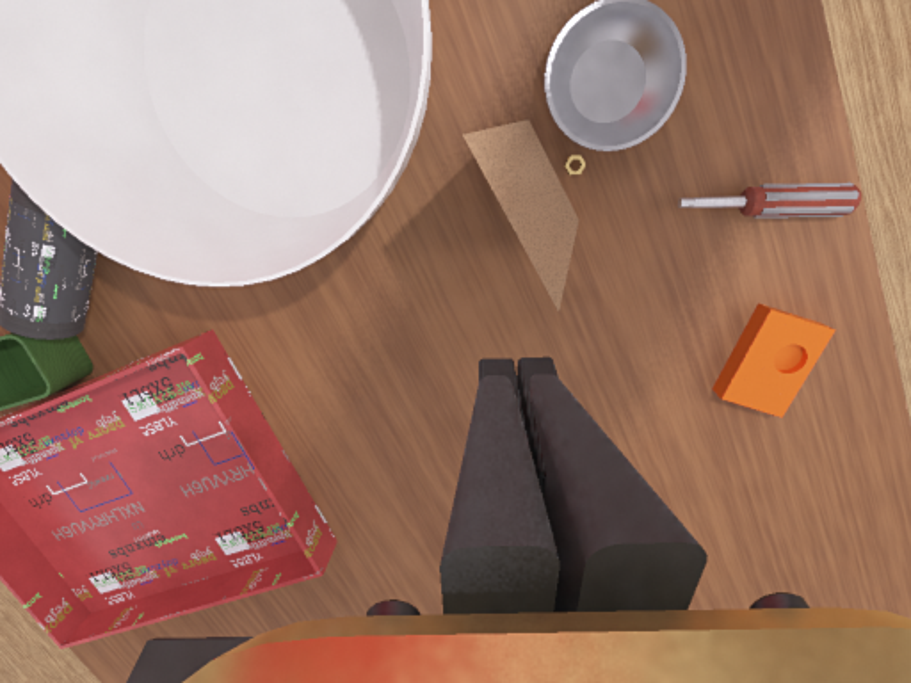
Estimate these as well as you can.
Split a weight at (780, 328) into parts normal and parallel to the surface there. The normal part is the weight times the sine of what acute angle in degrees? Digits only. 90
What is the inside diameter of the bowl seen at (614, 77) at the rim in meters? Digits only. 0.08
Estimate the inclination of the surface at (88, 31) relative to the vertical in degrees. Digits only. 16
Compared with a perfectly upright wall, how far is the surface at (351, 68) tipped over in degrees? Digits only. 90
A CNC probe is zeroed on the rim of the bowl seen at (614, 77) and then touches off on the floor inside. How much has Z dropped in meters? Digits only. 0.02
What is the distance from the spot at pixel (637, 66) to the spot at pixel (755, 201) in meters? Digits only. 0.12
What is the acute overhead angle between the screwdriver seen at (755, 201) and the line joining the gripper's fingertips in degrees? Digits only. 1
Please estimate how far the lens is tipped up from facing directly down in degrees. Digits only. 20
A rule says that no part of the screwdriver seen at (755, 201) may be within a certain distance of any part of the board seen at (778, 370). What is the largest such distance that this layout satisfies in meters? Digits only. 0.07
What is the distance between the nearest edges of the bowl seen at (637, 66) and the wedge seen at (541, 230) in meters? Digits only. 0.02
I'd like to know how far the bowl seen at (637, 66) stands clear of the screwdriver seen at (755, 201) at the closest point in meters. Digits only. 0.05
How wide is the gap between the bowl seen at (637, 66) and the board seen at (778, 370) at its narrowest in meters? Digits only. 0.16
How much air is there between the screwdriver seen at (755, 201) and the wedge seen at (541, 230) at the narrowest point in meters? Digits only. 0.07
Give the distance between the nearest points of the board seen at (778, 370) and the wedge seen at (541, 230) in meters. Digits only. 0.16
